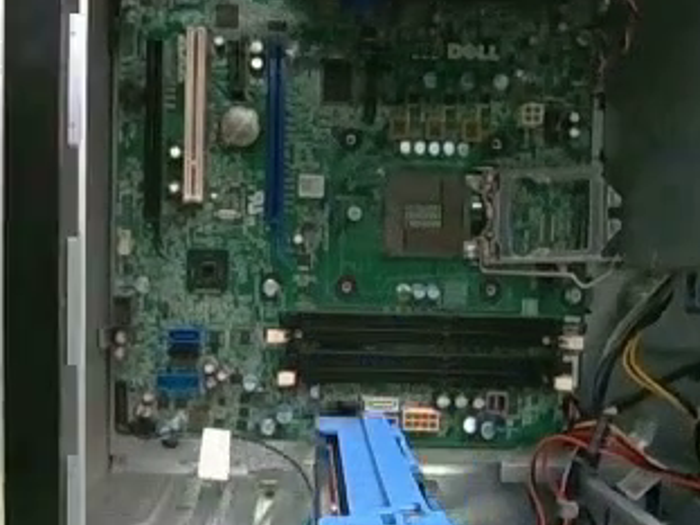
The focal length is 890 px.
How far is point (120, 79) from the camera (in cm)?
45.5
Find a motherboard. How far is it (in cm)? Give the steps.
Pixel: (361, 210)
Opposite edges: (116, 193), (607, 197)
Apparent size = √((607 − 116)² + (197 − 193)²) = 491 px
Real size ≈ 24.8 cm
Depth = focal length × real size / apparent size = 890 × 24.8 / 491 = 45.0 cm
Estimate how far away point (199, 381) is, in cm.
46.3
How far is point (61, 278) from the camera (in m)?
0.306
